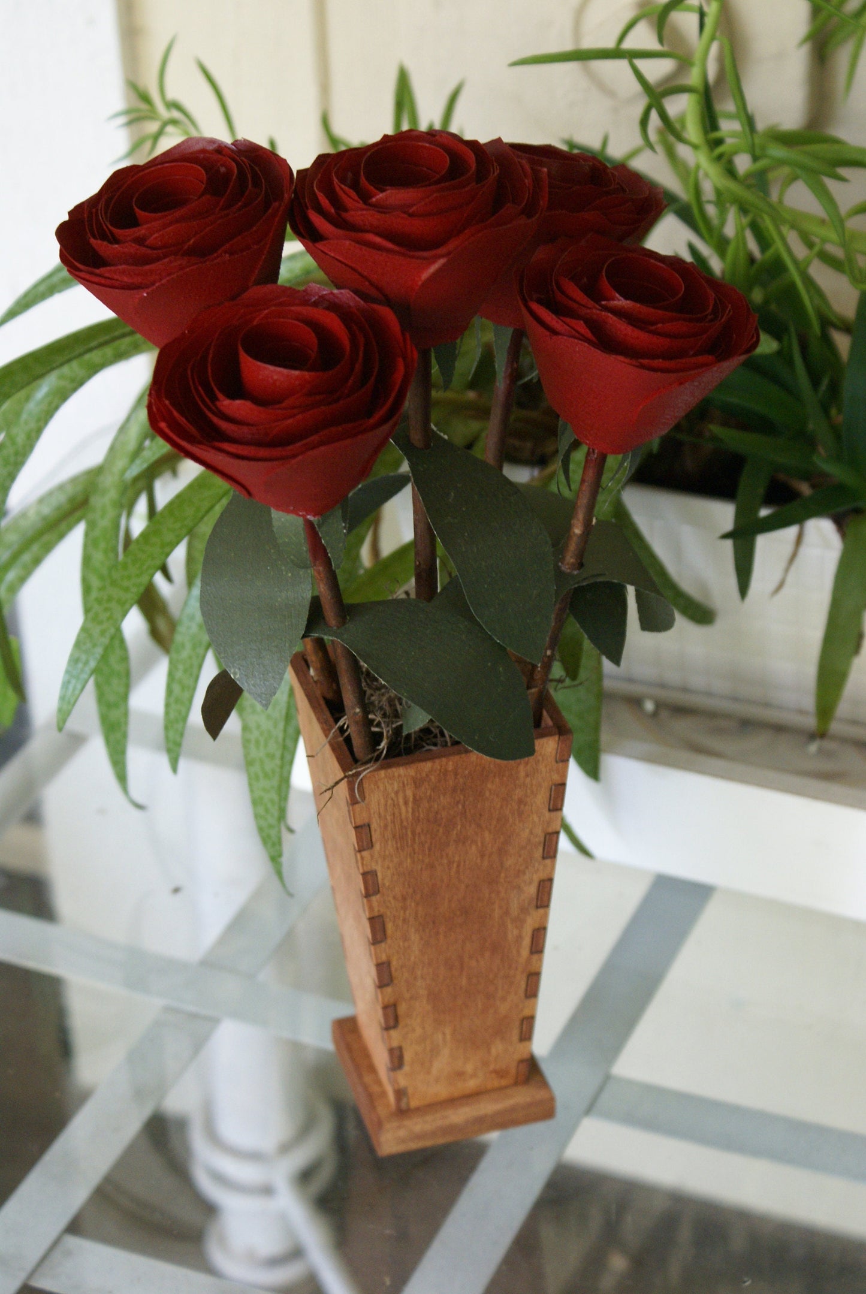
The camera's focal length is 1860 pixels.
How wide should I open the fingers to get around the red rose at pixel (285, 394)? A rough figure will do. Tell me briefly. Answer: Close to 7 centimetres.
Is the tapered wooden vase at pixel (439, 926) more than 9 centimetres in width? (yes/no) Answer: no
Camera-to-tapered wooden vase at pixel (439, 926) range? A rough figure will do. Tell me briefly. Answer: Estimated at 61 centimetres.
